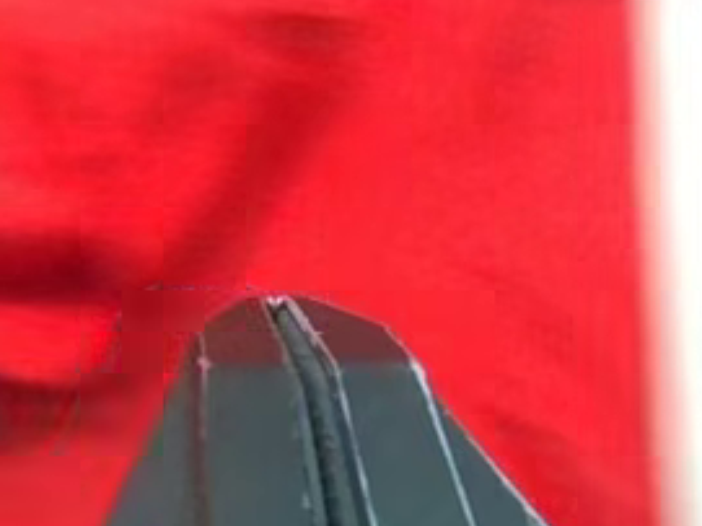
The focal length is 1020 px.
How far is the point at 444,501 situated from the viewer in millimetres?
69

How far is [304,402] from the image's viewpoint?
7.3 centimetres

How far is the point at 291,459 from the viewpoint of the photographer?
0.069 m

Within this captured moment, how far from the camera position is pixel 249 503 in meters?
0.064

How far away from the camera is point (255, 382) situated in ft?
0.243

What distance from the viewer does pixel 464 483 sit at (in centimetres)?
7.1
